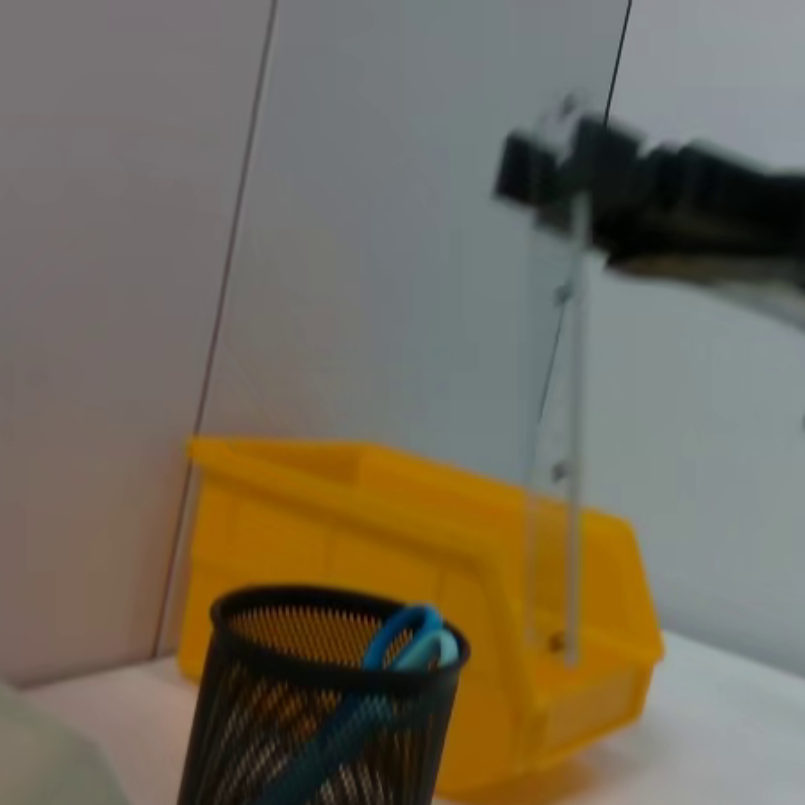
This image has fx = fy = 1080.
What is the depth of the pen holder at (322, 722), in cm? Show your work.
True size ~ 7.7 cm
Opposite edges: (194, 711), (442, 756)
Size in pixels = sqrt((442 - 194)**2 + (756 - 711)**2) = 252 px
Distance = focal length * true size / size in pixels = 1080 * 7.7 / 252 = 33.0 cm
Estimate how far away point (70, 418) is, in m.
0.496
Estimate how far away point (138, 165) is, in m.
0.495
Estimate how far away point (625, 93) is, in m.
0.889
